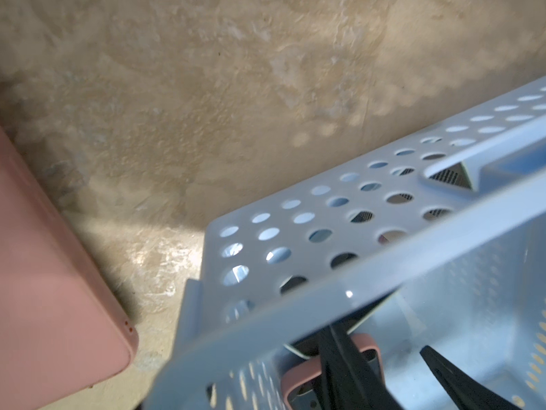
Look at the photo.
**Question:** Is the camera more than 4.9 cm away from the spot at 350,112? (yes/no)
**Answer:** Yes

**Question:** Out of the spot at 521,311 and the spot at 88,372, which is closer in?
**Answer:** The spot at 88,372

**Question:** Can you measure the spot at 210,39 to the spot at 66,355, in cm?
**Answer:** Around 14.7 cm

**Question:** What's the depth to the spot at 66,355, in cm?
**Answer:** Around 10.7 cm

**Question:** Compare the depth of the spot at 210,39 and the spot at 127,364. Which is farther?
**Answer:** The spot at 127,364

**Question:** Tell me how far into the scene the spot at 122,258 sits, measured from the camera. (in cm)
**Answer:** Around 11.4 cm

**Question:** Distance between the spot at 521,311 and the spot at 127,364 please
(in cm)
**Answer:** Around 29.5 cm

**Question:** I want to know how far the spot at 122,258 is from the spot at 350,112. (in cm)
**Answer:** Around 13.4 cm

